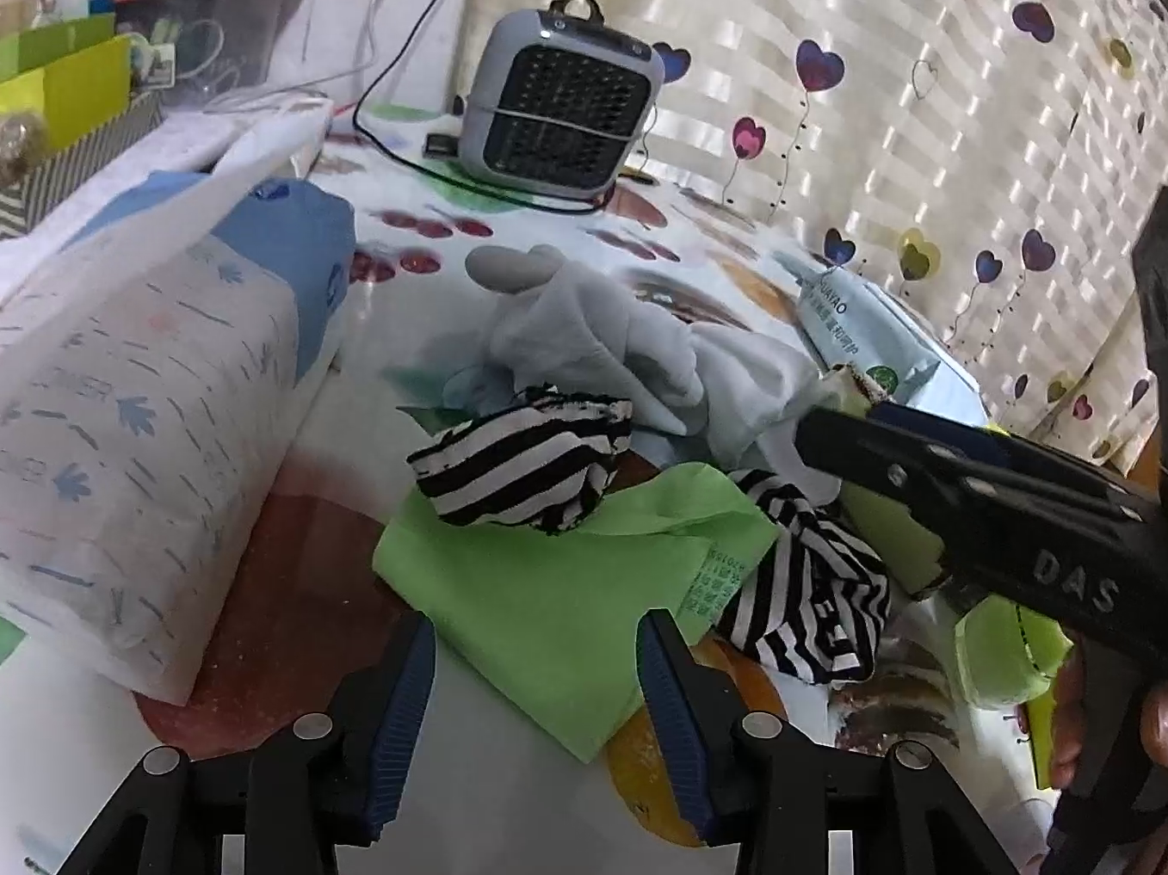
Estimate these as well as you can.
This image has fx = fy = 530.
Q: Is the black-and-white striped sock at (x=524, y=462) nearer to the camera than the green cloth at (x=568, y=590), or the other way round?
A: the black-and-white striped sock
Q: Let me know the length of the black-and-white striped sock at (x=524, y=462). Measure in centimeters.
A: 4.9 cm
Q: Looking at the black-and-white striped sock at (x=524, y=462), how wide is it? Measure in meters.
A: 0.032 m
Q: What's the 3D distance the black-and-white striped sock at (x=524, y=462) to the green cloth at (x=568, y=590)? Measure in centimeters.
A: 4.2 cm
